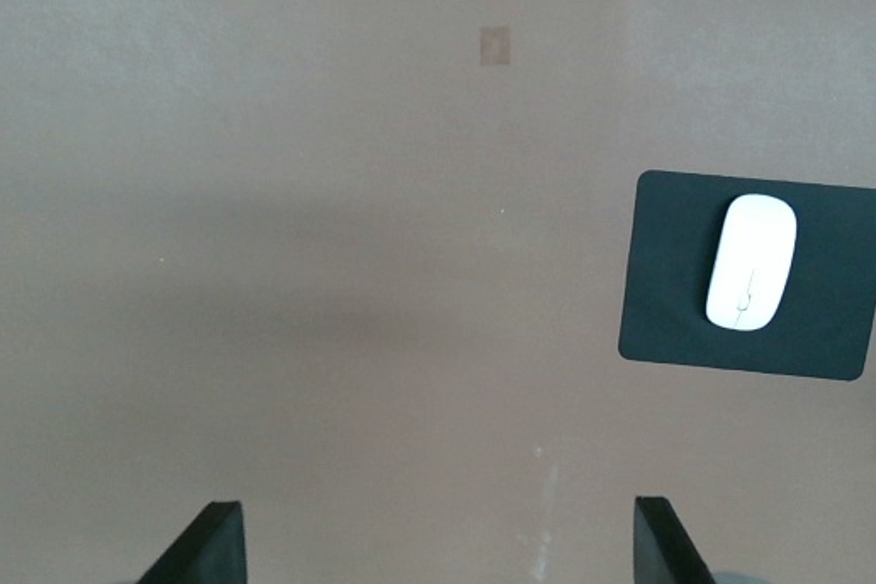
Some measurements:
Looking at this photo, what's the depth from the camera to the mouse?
Around 20.9 inches
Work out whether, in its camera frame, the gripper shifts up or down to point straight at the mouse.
Up
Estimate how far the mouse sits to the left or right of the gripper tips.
Right by 8.9 inches
